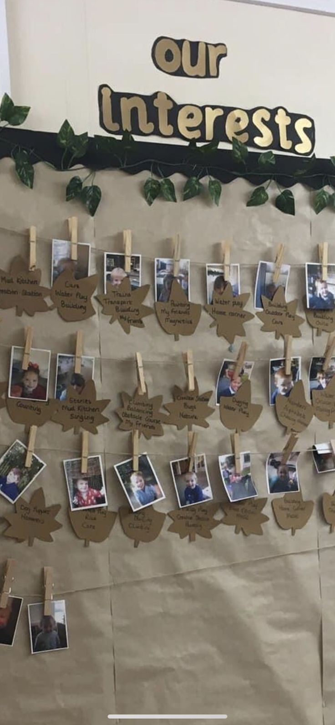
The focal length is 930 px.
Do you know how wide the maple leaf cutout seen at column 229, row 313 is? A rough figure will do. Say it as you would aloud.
Seven centimetres.
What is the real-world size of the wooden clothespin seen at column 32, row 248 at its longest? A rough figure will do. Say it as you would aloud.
Seven centimetres.
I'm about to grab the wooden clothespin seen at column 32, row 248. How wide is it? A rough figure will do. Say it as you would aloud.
One centimetre.
